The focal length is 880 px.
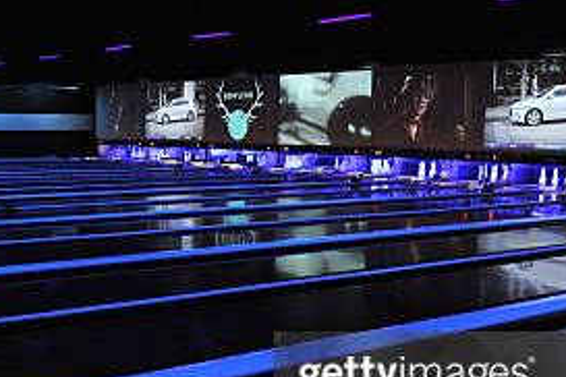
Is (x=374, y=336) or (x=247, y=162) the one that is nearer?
(x=374, y=336)

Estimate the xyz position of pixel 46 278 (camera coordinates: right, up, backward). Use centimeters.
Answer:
(-135, -51, -493)

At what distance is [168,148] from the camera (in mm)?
15848

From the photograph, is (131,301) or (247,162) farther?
(247,162)

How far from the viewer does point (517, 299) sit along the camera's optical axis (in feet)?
15.0

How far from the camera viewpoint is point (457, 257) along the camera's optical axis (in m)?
5.84

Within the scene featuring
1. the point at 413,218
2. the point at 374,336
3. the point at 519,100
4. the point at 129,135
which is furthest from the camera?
the point at 129,135

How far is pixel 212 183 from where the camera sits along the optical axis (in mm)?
10847

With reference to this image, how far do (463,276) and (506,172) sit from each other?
599cm

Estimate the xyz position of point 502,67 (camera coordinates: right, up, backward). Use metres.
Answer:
(2.48, 1.37, -10.71)

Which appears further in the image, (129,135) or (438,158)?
(129,135)

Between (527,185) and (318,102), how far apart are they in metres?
3.45

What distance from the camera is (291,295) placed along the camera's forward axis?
15.5 feet

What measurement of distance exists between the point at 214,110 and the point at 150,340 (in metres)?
11.3

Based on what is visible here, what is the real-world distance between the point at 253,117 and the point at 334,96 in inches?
70.6

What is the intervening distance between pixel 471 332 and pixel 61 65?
8795 mm

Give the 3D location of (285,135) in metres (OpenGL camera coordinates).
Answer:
(0.01, 0.79, -13.57)

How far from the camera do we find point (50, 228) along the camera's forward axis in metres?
6.85

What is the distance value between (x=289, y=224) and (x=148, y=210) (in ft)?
6.43

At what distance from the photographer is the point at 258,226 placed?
6990 mm

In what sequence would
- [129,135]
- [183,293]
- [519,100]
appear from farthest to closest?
[129,135] > [519,100] > [183,293]

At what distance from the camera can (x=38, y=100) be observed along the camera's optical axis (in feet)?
57.9

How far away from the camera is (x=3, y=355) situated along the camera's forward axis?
3389 millimetres
